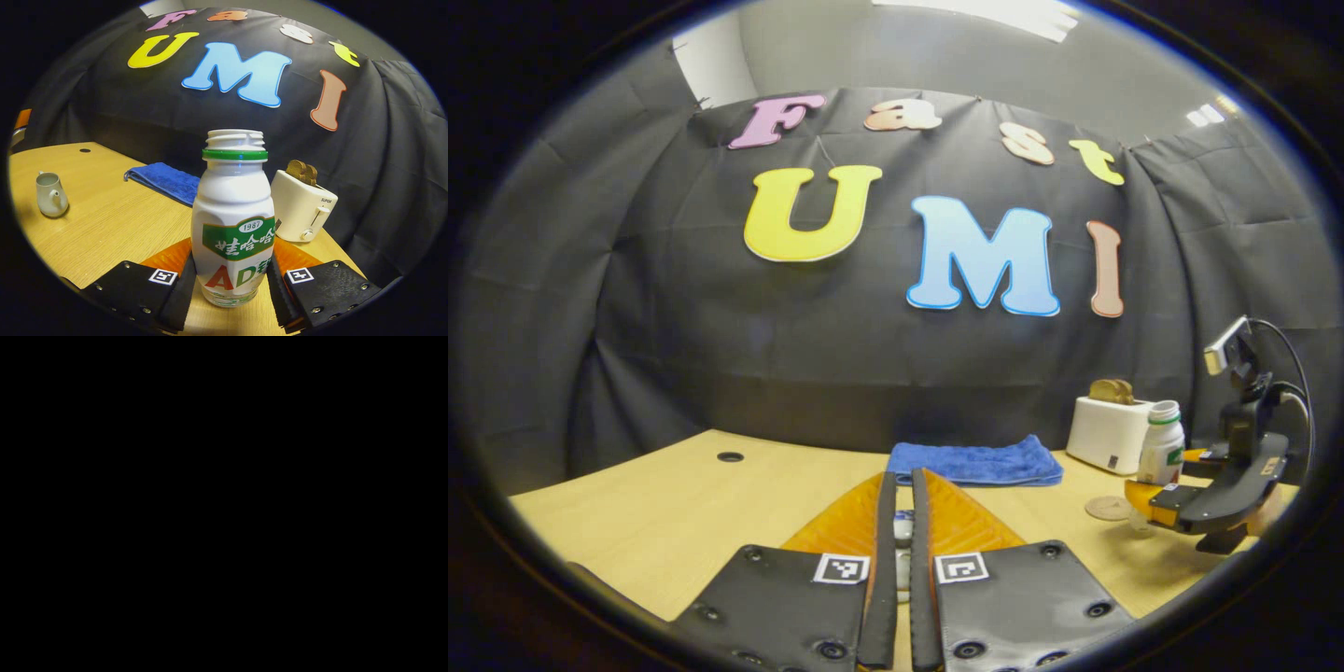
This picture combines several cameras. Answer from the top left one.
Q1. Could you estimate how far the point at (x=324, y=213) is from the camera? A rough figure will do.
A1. 27 cm

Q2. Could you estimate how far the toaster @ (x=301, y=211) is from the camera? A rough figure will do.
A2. 28 cm

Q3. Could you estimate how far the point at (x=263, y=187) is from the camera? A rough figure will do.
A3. 8 cm

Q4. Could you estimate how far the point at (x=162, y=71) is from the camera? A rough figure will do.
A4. 44 cm

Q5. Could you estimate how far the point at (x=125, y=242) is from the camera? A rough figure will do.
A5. 18 cm

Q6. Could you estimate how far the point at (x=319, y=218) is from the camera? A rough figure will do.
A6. 27 cm

